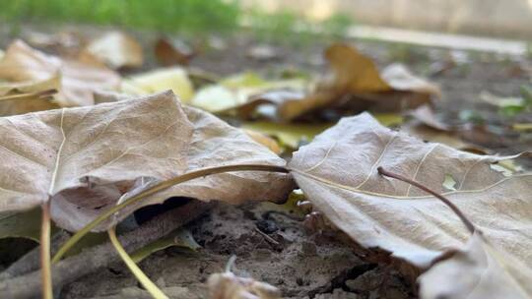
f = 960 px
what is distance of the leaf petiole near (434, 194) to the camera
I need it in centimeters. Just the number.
26.0
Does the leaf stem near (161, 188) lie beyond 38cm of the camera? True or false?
false
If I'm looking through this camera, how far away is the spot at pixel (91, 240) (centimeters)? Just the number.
26.1
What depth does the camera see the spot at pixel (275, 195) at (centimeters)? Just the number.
28.4
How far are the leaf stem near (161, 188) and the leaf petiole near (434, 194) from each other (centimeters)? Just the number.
7.5
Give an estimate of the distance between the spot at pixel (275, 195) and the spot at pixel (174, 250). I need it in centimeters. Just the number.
3.4
